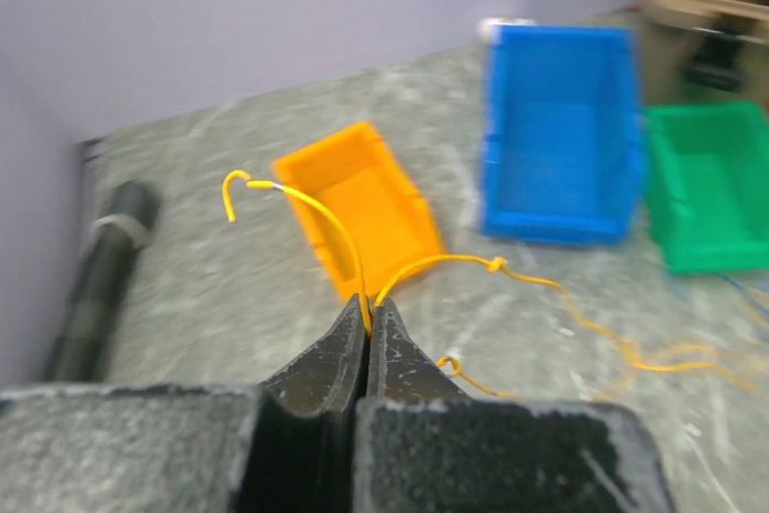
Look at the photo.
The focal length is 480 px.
Relative to the camera, the blue bin located at column 565, row 162 sits at a depth of 0.60 m.
Relative to the camera, the orange bin located at column 346, row 171 sits at a depth of 0.59 m.
The blue bin located at column 565, row 162 measures 0.15 m across.
The overall length of the blue bin located at column 565, row 162 works out to 0.25 m.
